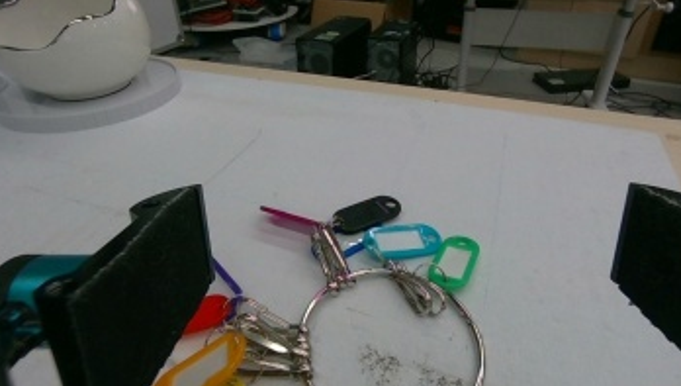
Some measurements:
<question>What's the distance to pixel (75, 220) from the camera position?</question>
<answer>28.3 centimeters</answer>
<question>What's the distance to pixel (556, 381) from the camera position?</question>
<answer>17.8 centimeters</answer>
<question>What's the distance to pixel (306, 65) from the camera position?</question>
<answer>168.9 centimeters</answer>
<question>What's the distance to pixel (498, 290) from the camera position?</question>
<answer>21.9 centimeters</answer>
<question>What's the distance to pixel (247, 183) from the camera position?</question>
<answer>31.1 centimeters</answer>
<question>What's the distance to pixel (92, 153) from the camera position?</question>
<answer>35.4 centimeters</answer>
